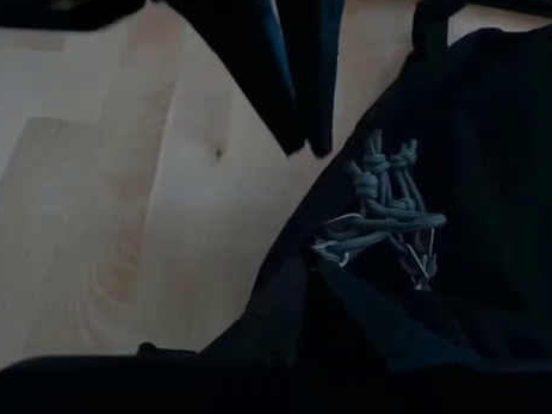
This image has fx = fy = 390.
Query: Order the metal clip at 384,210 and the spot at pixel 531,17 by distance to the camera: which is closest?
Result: The metal clip at 384,210.
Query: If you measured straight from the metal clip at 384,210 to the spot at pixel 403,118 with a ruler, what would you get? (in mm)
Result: 143 mm.
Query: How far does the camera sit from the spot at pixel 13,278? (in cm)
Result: 19.7 cm.
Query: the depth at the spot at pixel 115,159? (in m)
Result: 0.243 m.
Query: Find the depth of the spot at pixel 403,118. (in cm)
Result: 27.5 cm.
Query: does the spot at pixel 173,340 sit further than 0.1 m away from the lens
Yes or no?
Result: Yes.
